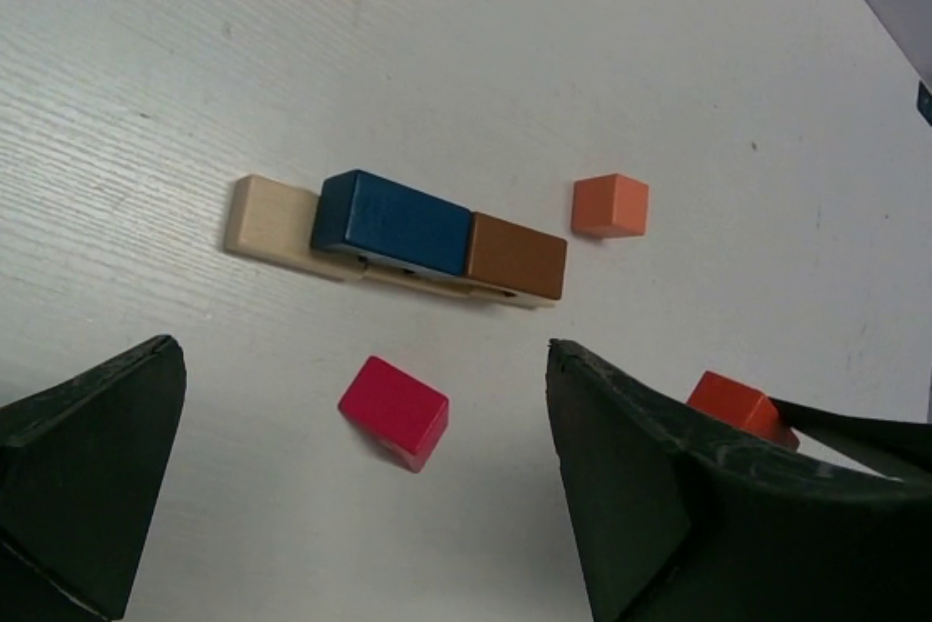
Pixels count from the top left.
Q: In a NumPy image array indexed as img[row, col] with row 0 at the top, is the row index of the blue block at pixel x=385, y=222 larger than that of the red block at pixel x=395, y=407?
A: no
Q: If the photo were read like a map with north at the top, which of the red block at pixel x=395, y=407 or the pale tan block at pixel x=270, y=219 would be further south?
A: the red block
